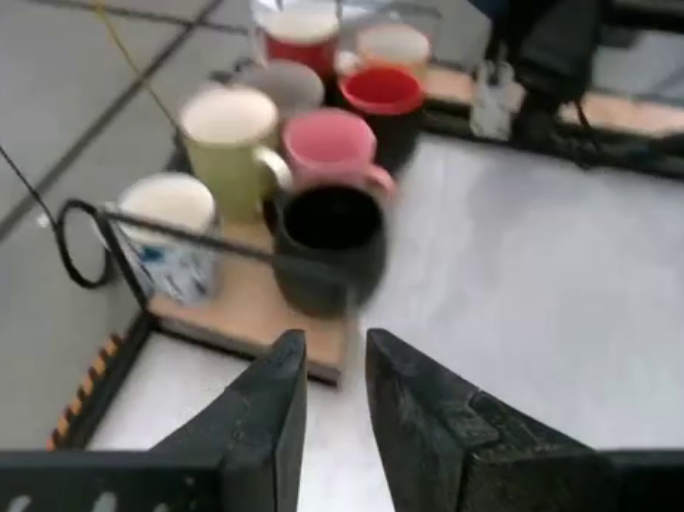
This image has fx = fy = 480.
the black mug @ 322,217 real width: 8.2 cm
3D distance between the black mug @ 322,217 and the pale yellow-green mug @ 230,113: 14.3 cm
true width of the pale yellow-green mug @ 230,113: 8.5 cm
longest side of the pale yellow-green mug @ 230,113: 14.0 cm
